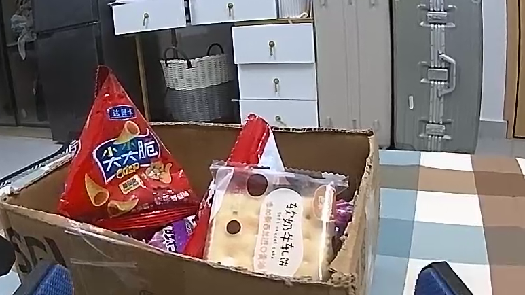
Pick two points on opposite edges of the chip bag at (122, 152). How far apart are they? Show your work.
True size ≈ 6.5 cm
Edges: (78, 140), (184, 171)
Apparent size = √((184 − 78)² + (171 − 140)²) = 110 px
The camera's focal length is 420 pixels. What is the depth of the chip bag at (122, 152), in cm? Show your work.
Distance from the camera = focal length × true size / apparent size = 420 × 6.5 / 110 = 24.8 cm
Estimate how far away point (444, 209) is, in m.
0.363
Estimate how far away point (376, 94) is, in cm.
155.3
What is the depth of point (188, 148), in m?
0.321
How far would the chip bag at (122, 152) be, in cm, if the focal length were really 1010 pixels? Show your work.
Distance from the camera = focal length × true size / apparent size = 1010 × 6.5 / 110 = 59.7 cm
